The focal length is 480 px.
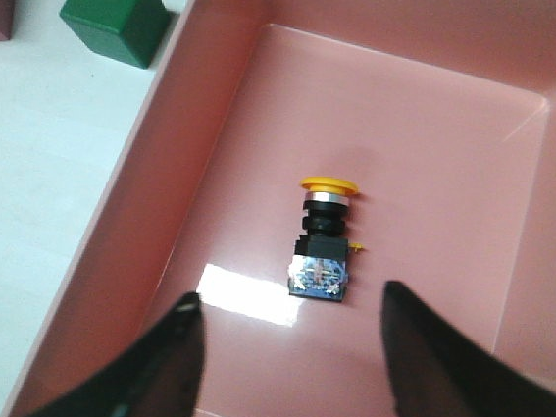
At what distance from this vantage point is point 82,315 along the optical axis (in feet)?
0.838

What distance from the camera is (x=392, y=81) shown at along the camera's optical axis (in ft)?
1.147

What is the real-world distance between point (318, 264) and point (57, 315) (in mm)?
145

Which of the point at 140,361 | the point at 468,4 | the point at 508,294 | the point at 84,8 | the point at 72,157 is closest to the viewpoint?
the point at 140,361

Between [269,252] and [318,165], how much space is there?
0.071m

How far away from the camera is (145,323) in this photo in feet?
1.062

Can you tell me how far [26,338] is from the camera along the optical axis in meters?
0.335

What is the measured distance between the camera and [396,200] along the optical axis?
0.330 meters

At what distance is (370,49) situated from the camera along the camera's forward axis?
1.159ft

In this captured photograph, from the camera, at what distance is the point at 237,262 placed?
0.329 m

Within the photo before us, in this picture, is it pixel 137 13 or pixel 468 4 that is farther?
pixel 137 13

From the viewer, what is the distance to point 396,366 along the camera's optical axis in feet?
0.346

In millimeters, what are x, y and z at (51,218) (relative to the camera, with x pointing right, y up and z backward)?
(-162, -7, -353)

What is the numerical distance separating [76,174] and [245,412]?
205 mm

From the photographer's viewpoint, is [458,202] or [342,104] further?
[342,104]

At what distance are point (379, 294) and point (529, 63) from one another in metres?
0.177

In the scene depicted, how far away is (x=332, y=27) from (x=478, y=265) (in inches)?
7.54

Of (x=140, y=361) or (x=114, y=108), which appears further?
(x=114, y=108)

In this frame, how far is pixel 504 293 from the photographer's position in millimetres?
310

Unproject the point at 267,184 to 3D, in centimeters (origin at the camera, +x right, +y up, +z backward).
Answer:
(-0.8, 1.7, -34.0)

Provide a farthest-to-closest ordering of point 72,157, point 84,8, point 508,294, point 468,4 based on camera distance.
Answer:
point 72,157
point 84,8
point 508,294
point 468,4

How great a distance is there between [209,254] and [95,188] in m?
0.100

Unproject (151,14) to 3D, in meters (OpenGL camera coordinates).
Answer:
(-0.093, 0.143, -0.356)
